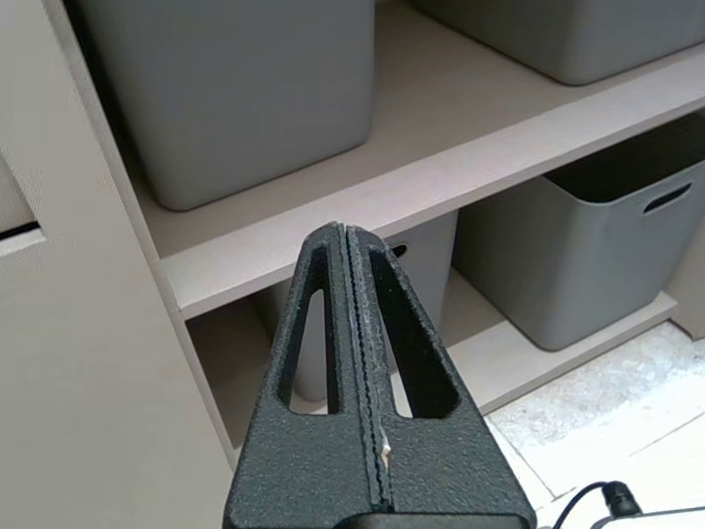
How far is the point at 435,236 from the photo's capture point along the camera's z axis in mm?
728

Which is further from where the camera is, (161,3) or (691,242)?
(691,242)

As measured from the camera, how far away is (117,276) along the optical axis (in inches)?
15.41

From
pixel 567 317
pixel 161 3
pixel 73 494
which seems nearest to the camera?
pixel 161 3

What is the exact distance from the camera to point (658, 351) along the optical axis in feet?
3.167

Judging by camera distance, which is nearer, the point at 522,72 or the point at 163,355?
the point at 163,355

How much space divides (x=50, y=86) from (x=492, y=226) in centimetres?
68.9

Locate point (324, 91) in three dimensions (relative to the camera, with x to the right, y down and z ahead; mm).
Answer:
(-28, -162, 536)

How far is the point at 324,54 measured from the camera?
509mm

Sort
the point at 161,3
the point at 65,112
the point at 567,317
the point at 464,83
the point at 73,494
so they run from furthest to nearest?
the point at 567,317
the point at 464,83
the point at 73,494
the point at 161,3
the point at 65,112

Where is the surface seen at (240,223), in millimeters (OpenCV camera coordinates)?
(-107, -39, 530)

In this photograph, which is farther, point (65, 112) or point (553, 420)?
point (553, 420)

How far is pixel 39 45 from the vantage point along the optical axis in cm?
28.1

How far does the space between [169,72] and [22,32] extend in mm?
173

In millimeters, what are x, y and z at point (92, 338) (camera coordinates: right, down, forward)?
(-197, 56, 412)

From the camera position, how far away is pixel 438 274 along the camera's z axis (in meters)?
0.785

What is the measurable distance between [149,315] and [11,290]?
4.00 inches

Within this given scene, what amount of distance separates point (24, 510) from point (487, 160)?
55.2cm

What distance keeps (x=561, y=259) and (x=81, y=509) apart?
0.640m

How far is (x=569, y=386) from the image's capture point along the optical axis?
3.036 feet

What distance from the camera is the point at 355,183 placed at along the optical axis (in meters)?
0.569

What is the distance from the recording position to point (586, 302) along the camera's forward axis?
0.847 metres

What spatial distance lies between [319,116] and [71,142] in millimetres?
274
